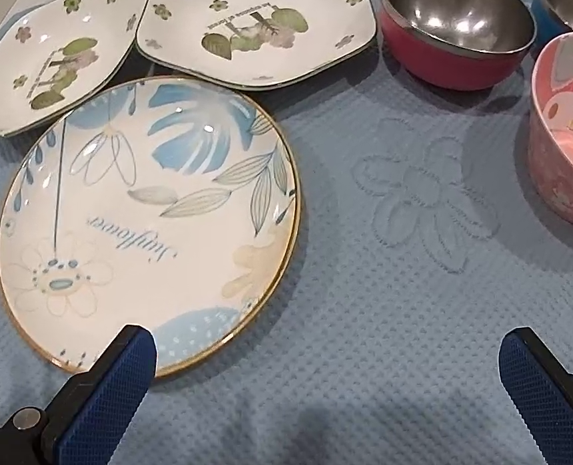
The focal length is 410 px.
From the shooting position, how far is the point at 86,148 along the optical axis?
266 mm

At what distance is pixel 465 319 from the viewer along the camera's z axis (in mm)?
216

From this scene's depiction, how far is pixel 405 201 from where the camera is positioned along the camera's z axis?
0.25m

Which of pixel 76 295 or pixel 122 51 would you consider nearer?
pixel 76 295

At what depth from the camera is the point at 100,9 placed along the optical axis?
32.9 centimetres

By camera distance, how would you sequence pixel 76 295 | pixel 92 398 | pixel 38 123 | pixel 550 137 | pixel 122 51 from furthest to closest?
pixel 122 51 > pixel 38 123 > pixel 76 295 > pixel 550 137 > pixel 92 398

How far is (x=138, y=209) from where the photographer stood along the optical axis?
249 mm

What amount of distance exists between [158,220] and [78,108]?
4.16 inches

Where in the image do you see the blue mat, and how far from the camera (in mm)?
[386, 308], 222 mm

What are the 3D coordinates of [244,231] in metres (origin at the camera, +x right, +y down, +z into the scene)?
(-0.024, -0.001, 0.239)

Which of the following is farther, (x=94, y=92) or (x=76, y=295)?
(x=94, y=92)

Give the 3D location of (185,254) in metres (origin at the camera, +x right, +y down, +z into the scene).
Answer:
(-0.059, 0.013, 0.236)

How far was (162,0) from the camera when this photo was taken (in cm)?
29.6

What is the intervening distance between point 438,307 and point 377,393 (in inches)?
2.34

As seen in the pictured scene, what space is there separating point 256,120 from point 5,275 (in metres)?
0.19

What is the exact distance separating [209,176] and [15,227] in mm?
138

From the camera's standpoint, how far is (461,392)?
0.20 meters

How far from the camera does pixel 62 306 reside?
22.2 centimetres
